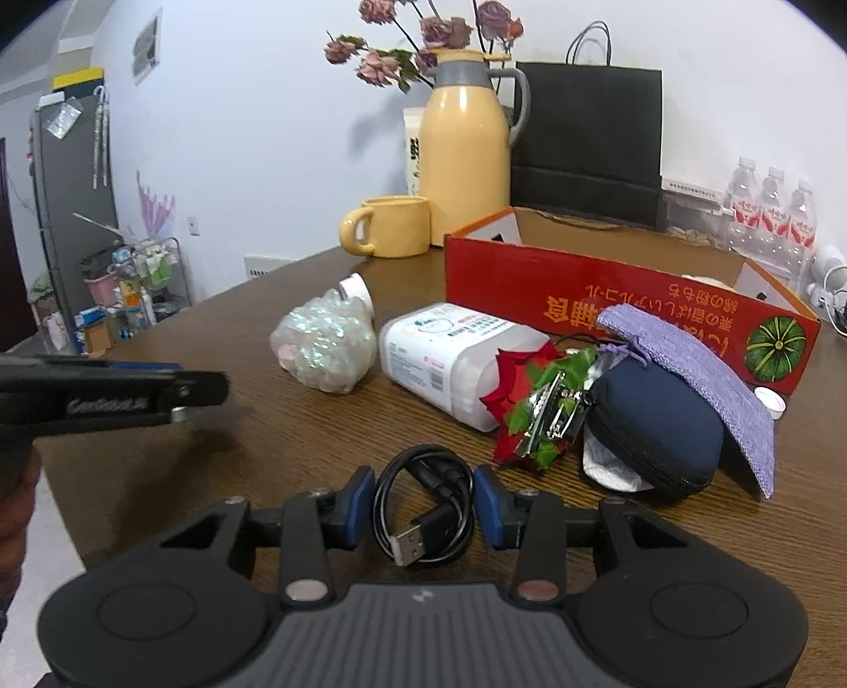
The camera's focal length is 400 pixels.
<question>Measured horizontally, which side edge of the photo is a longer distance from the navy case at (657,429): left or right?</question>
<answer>left</answer>
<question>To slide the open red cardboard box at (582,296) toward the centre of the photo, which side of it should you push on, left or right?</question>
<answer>right</answer>
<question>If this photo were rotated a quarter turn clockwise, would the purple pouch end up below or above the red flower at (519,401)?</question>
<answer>below</answer>
